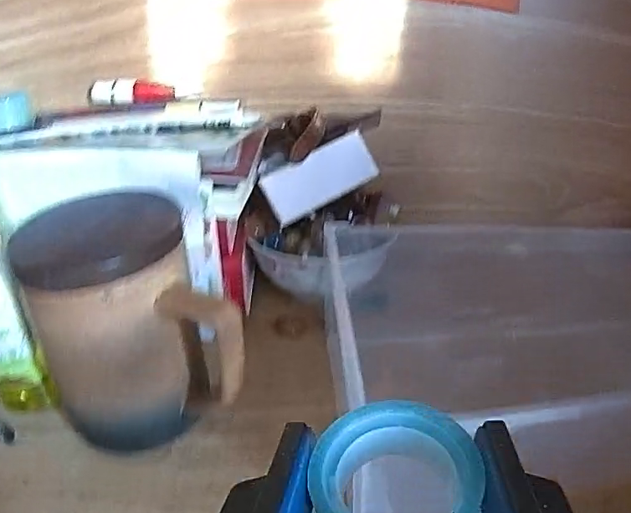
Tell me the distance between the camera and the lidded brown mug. 20.3cm.
